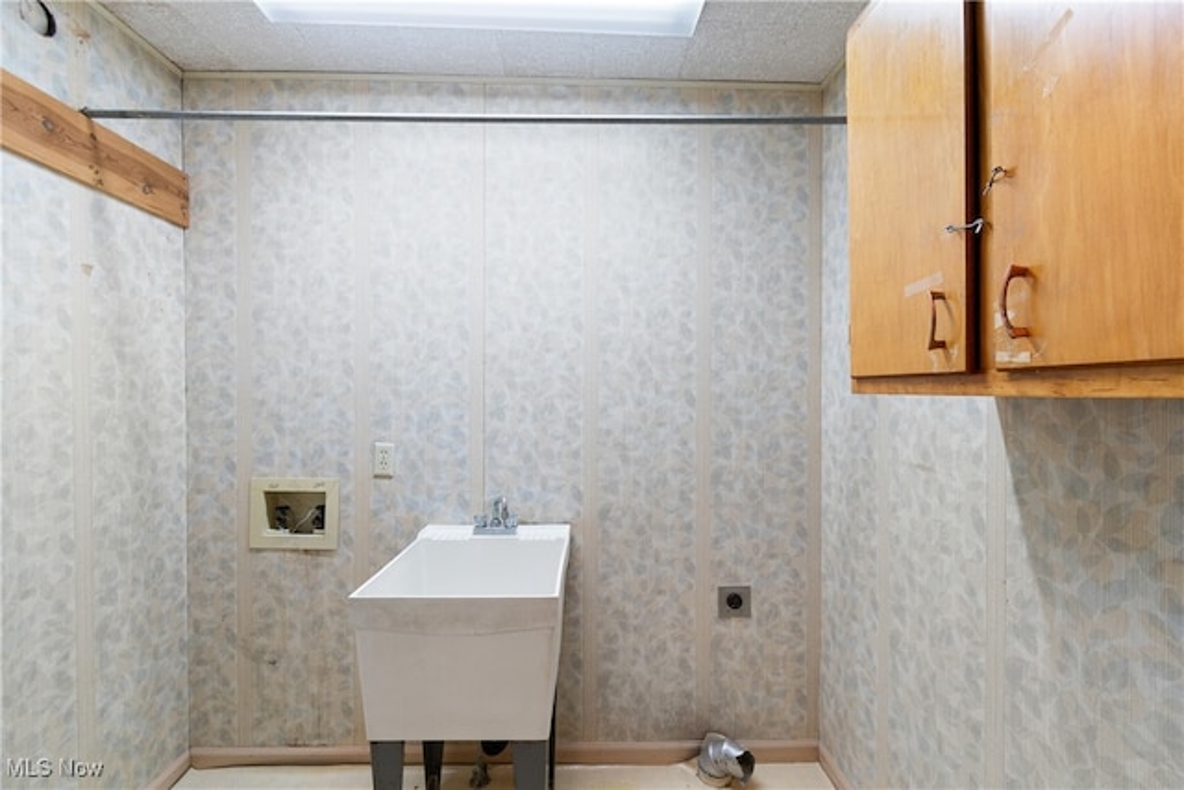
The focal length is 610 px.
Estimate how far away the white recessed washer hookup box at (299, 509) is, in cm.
218.9
